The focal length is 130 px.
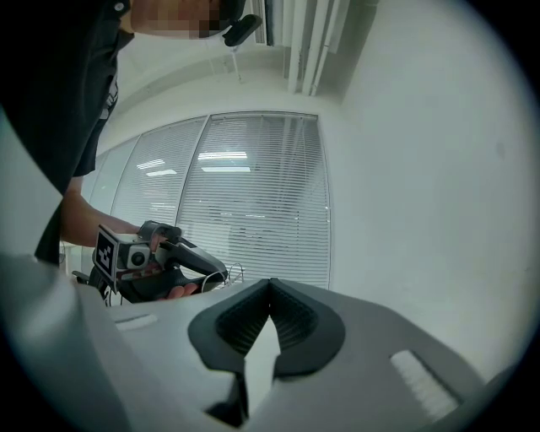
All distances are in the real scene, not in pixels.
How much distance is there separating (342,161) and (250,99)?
108.7cm

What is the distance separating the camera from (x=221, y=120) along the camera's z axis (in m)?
0.988

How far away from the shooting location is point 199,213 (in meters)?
0.780

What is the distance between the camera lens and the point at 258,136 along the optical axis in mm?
902

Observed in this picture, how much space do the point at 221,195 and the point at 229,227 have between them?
0.720 ft

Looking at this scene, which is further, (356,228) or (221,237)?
(221,237)

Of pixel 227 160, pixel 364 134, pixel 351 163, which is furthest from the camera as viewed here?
pixel 227 160

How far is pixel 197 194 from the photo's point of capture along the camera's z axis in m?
0.811

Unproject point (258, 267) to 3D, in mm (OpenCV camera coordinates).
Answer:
(-59, 303, 710)

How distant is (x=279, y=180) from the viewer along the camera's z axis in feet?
2.672

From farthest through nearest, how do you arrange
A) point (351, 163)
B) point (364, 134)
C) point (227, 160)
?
point (227, 160)
point (351, 163)
point (364, 134)

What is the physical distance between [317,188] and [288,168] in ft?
0.782

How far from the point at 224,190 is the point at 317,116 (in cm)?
101.1

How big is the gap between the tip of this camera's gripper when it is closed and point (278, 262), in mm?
651

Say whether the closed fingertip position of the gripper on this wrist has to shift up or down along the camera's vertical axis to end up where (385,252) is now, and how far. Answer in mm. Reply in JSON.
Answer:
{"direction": "down", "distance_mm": 107}

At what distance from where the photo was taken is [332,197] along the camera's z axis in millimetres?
722

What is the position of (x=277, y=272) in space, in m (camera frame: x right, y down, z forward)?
(0.048, 0.332, 0.704)

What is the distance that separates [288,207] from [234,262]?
468 millimetres

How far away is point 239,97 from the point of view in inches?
40.88

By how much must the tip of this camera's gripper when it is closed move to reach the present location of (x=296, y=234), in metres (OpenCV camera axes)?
(0.171, 0.063, 0.638)

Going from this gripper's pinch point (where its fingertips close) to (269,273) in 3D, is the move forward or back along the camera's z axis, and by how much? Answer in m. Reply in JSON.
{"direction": "forward", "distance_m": 0.597}

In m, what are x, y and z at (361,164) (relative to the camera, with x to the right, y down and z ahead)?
(0.537, -0.293, 0.623)

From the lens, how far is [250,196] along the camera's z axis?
797 mm

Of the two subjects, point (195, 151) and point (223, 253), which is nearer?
point (223, 253)

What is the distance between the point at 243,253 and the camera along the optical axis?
28.60 inches

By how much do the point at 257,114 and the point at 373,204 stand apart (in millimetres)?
1135
